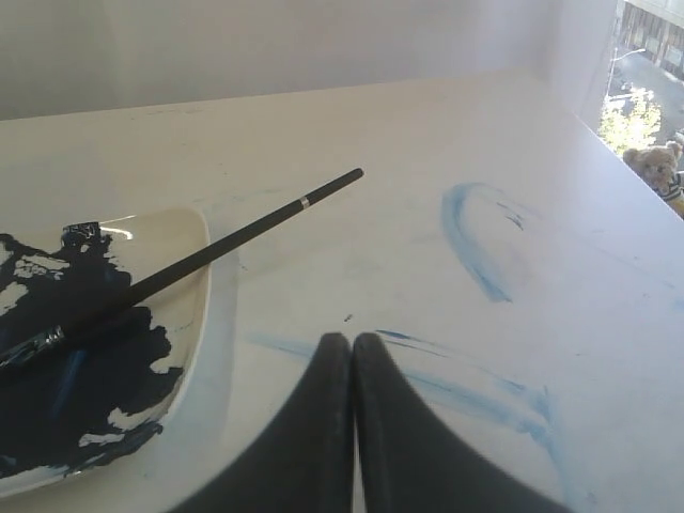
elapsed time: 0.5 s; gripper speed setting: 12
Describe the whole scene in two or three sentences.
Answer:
A pale tabletop with blue streaks and smudges fills most of the view. On the left, a shallow cream-coloured dish covered in dark paint holds a long black brush, and dark gripper fingers reach in from the bottom edge. A teddy bear and some greenery are partly visible at the upper right, beyond the table.
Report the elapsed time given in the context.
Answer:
The elapsed time is 0.5 s.
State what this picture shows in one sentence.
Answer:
The picture shows a robot gripper over a paint-smeared white table, with a long dark brush resting in a paint-covered dish.
How far does the plate @ (x=192, y=320) lie from the point of view of this shot? I need it in cm. Return JSON.
Answer:
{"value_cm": 35.9}
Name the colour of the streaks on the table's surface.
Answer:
Blue
